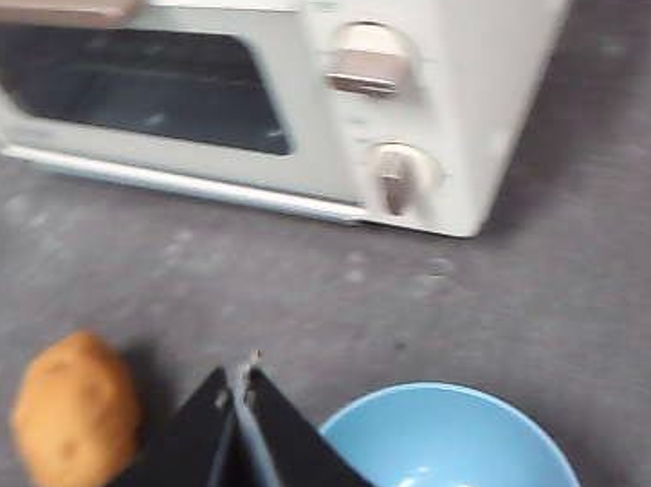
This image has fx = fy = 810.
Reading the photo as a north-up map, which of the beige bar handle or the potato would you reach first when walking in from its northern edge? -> The beige bar handle
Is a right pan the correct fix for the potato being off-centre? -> No
